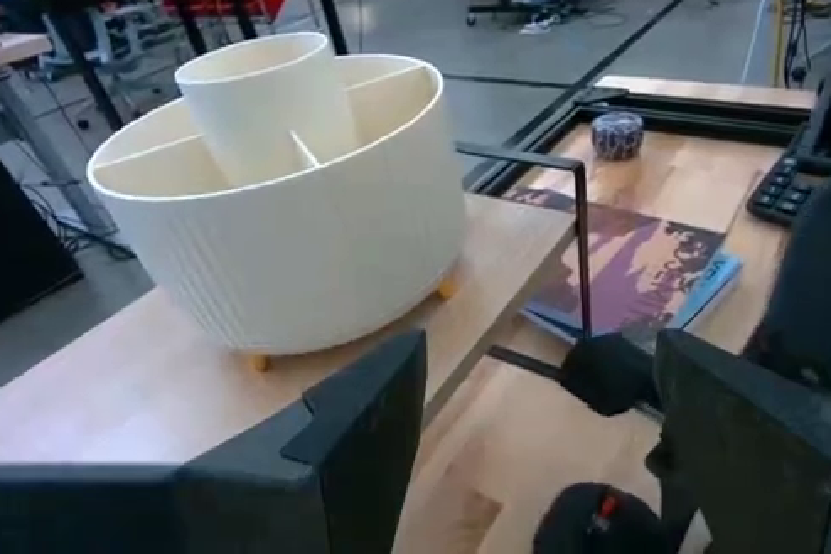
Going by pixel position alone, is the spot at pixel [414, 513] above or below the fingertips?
In the picture, the spot at pixel [414, 513] is below the fingertips.
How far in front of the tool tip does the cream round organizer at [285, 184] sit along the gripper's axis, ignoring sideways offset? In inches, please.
3.2 inches forward.
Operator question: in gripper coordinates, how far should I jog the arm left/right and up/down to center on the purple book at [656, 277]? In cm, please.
The gripper should go 11.9 centimeters to the right and 10.8 centimeters down.
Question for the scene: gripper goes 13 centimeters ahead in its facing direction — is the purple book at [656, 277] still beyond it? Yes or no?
Yes.
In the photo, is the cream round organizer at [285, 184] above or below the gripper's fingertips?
The cream round organizer at [285, 184] appears above the gripper's fingertips in the photo.
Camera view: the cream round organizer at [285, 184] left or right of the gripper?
From what I can see, left.
